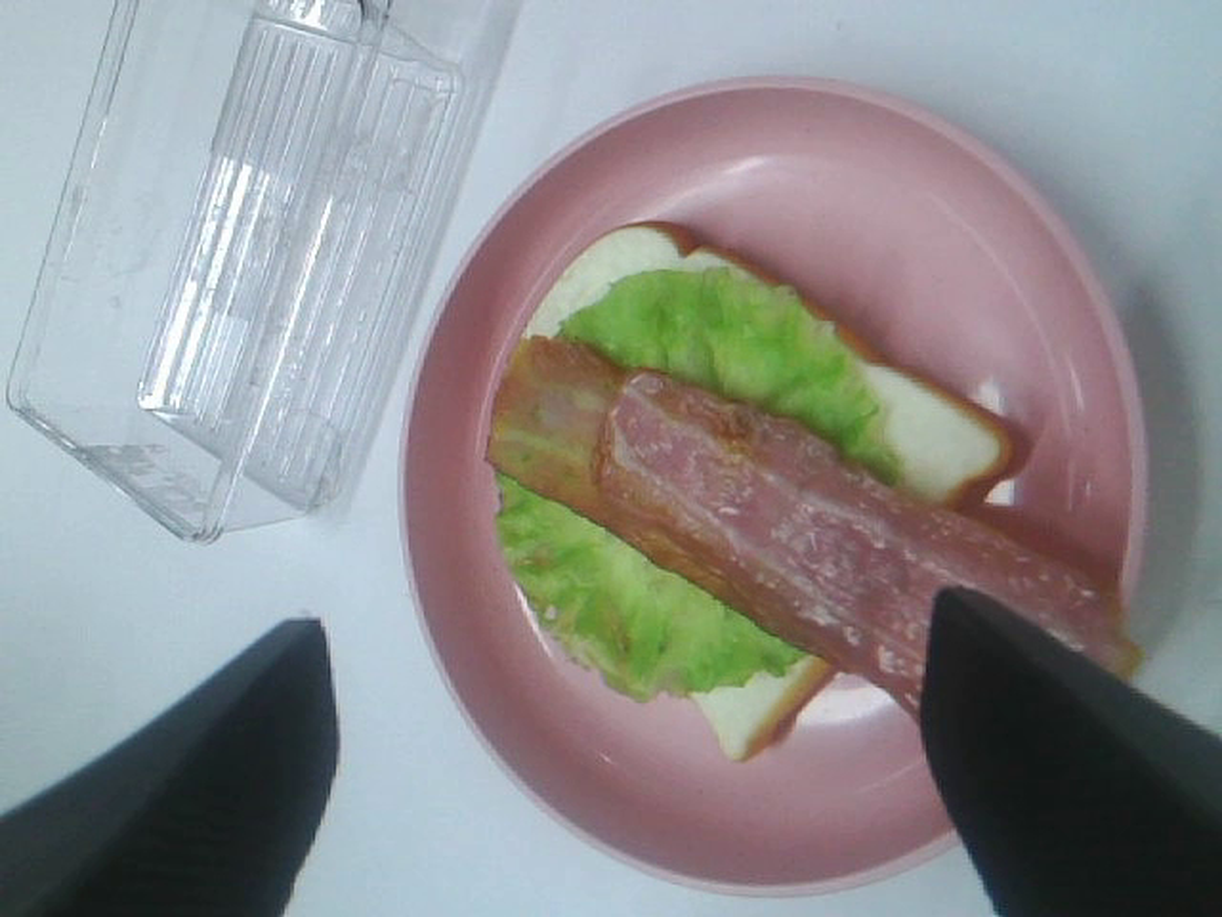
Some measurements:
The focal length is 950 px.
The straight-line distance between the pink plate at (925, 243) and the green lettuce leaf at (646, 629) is 0.125 meters.
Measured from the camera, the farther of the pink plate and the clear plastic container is the clear plastic container.
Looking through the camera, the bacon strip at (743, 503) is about 0.243 meters away.
